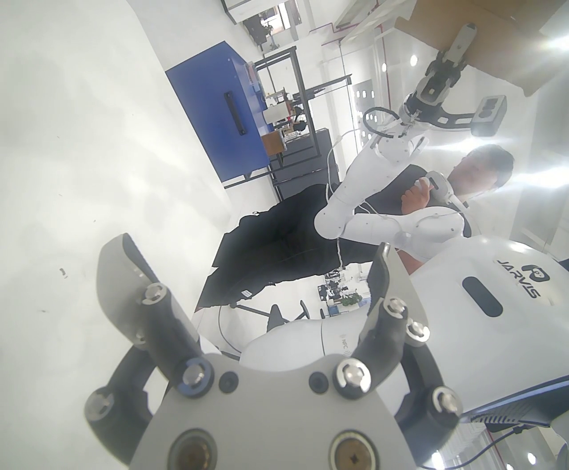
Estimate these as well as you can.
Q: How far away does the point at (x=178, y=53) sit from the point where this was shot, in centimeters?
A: About 210.0 centimeters from the camera.
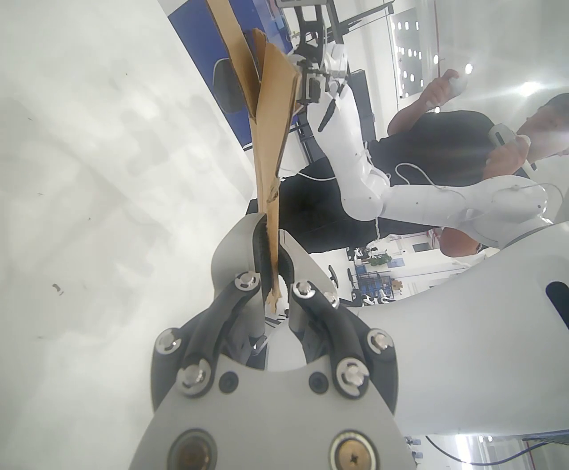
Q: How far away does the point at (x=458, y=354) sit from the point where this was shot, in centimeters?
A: About 26.4 centimeters from the camera.
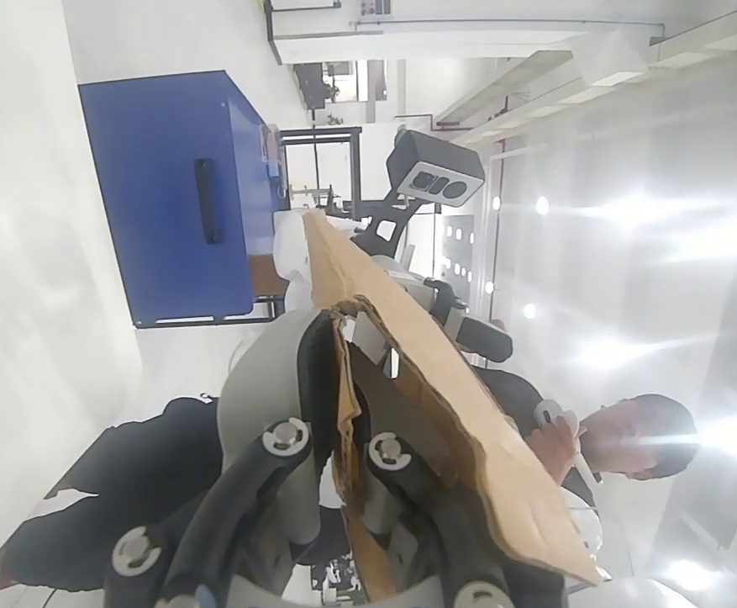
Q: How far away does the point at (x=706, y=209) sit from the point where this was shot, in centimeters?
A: About 407.7 centimeters from the camera.
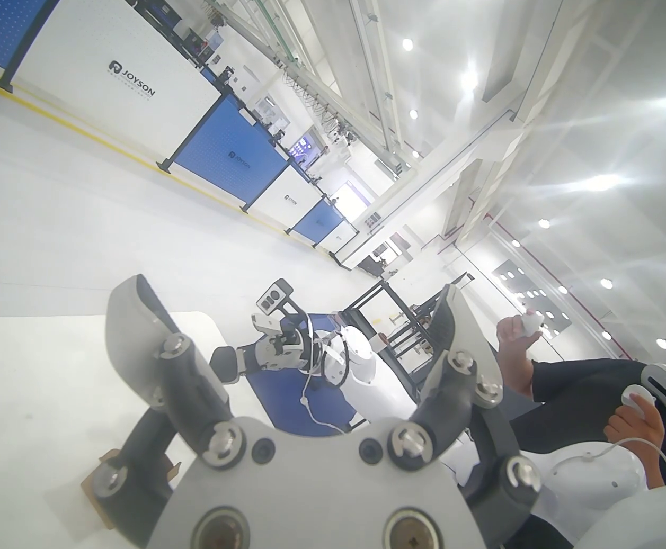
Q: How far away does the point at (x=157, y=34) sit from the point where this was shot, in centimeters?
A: About 195.6 centimeters from the camera.
